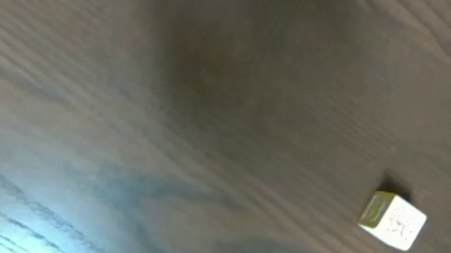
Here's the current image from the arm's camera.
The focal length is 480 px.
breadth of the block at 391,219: 3.7 cm
